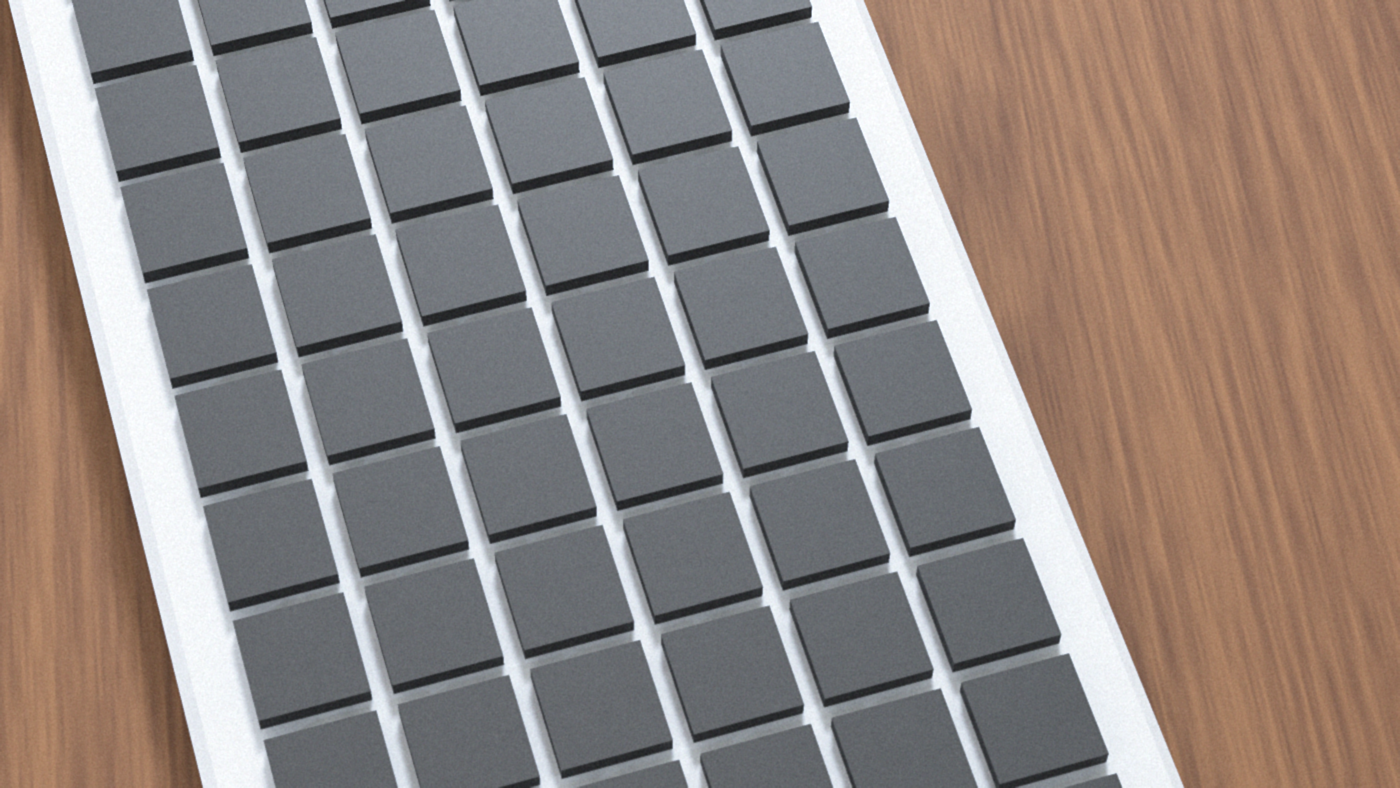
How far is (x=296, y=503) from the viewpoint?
0.472 meters

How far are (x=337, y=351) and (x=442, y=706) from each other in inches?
2.42

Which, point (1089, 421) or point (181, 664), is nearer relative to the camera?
point (181, 664)

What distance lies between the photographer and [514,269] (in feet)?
1.615

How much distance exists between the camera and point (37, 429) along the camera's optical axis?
1.630 feet

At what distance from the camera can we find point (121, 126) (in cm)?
50.4

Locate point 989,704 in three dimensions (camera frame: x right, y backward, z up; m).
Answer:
(0.040, -0.458, -0.043)

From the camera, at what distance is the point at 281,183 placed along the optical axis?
0.499 m

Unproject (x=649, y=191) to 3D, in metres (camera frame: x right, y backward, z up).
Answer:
(-0.008, -0.500, 0.031)

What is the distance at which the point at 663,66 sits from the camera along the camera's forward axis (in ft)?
1.678

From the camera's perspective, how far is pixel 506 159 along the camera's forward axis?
0.502m

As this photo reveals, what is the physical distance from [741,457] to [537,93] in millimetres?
71

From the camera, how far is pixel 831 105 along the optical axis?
1.667 feet

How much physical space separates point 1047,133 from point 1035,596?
9.3 cm

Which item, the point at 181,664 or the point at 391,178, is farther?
the point at 391,178

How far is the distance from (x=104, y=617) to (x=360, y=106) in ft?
0.289

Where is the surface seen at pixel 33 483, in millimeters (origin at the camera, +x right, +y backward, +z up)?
(-99, -492, -13)

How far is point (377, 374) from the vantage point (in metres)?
0.483

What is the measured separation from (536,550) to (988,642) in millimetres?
65

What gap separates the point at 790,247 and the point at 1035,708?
0.084m
